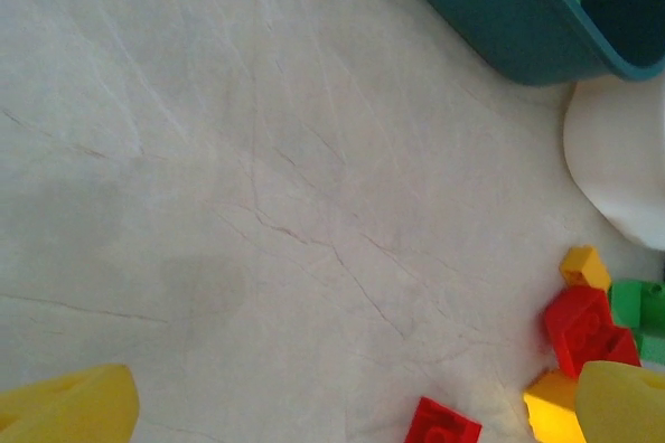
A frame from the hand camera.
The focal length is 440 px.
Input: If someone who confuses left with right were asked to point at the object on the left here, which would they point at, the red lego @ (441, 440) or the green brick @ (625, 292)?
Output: The green brick.
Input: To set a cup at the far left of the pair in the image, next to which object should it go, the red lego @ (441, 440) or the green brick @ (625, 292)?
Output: The red lego.
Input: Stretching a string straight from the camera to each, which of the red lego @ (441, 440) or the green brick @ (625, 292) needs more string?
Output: The green brick.
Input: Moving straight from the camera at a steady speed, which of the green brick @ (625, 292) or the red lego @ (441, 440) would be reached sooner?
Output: The red lego.
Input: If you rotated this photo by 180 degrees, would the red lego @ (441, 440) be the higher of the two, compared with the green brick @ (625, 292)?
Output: Yes.
